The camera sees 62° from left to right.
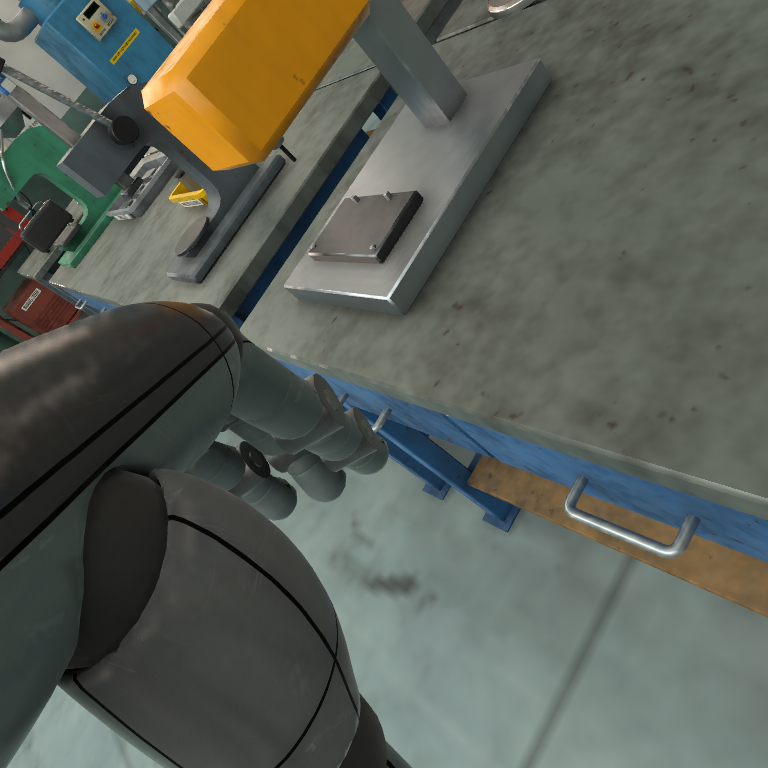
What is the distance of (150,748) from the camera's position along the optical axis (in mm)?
88

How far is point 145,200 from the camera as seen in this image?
2322mm

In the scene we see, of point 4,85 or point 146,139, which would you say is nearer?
point 146,139

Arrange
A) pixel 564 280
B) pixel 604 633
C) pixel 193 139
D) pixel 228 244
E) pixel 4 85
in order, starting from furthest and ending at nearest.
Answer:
pixel 4 85 > pixel 228 244 > pixel 604 633 > pixel 193 139 > pixel 564 280

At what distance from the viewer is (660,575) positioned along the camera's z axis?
1.300 metres

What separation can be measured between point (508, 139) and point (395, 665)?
1.278 metres

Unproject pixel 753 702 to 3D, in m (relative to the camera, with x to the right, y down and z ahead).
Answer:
(0.630, 0.543, 1.088)

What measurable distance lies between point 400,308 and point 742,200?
0.402 metres

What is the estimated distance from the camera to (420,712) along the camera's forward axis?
4.889 ft

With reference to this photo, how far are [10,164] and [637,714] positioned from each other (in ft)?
9.189

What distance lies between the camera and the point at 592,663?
4.251 ft

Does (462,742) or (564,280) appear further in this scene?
(462,742)

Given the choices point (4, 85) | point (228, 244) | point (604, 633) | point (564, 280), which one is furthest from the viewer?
point (4, 85)

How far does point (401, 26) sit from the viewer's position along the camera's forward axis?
0.897 m

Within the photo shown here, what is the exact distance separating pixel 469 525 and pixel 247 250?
2.946 feet

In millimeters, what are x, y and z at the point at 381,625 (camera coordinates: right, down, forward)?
(-7, 644, 1703)

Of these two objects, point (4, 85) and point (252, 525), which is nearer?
point (252, 525)

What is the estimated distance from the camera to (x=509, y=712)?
1353 mm

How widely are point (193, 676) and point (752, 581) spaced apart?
1.135m

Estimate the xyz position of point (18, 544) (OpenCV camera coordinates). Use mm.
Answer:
(-39, 17, 68)

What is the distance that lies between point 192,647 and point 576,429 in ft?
1.715

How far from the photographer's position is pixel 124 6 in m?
5.104

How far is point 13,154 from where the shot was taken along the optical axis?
8.316 ft
